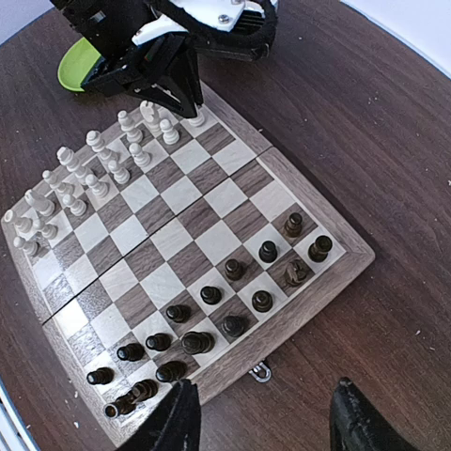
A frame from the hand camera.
Operator: How far should the hand move laterally to line up with the white pawn at pixel x=170, y=133 (millimetres)? Just the number. Count left as positive.
Robot: 91
Operator: gripper cam: up or down to line up with the white pawn at pixel x=170, y=133?
Robot: up
Operator: Along the approach axis only, how far from the fingertips to the white pawn at pixel x=170, y=133 (millimetres)? Just the number.
Robot: 249
